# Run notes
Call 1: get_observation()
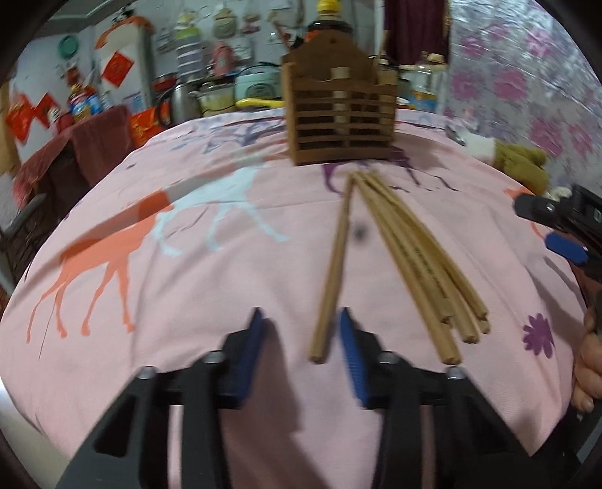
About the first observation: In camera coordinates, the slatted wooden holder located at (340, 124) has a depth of 0.252 m.
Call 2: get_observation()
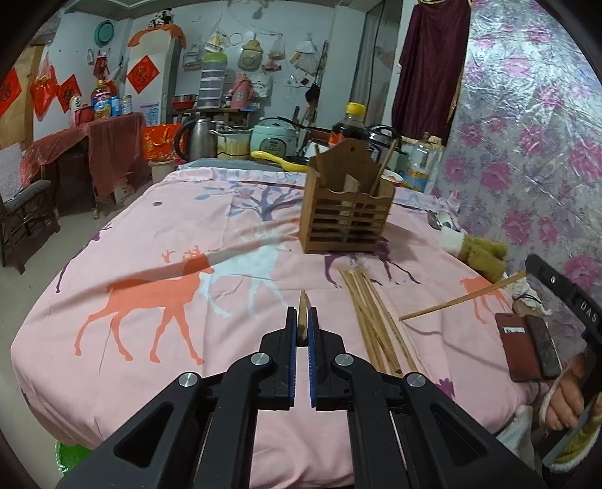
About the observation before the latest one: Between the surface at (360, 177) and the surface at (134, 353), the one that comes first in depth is the surface at (134, 353).
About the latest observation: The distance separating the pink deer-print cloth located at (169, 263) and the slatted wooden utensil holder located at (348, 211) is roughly 0.290 m.
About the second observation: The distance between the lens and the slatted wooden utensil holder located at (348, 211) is 0.371 m.
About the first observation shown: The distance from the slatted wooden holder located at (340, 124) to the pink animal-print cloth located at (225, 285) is 0.233 m.
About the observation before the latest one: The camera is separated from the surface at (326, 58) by 0.229 m.
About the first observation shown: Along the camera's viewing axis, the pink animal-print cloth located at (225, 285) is 0.145 m out.
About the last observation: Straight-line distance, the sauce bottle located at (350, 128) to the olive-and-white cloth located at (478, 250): 0.387 m.
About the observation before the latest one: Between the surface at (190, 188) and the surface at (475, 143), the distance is 0.481 m.
